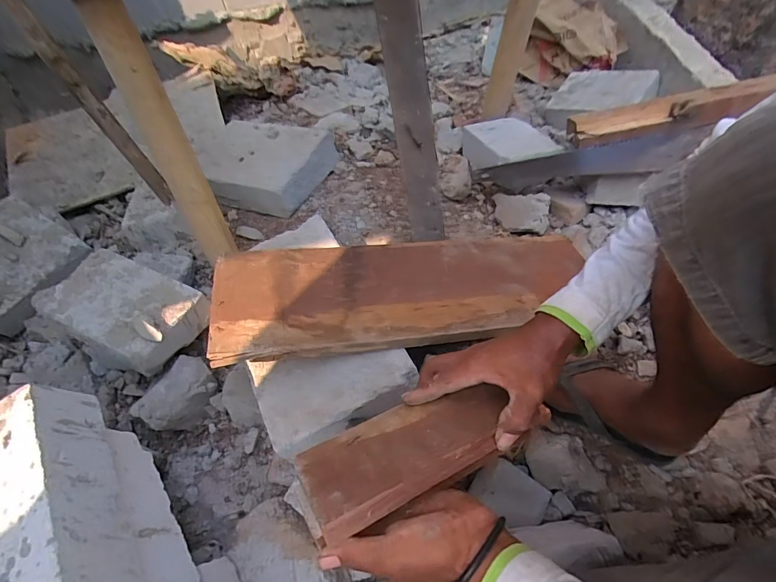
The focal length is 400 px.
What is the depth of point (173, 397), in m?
0.565
